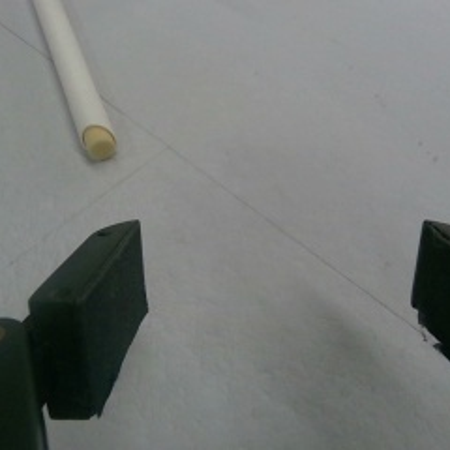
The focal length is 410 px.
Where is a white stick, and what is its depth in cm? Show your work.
Location: (70, 75)
Endpoints: (61, 83), (89, 73)
Size in pixels = √((89 - 61)² + (83 - 73)²) = 30 px
Real size ≈ 1.2 cm
Depth = focal length · real size / size in pixels = 410 · 1.2 / 30 = 16.4 cm
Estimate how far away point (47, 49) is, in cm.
19.2
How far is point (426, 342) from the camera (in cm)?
12.5
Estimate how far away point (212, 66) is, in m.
0.19
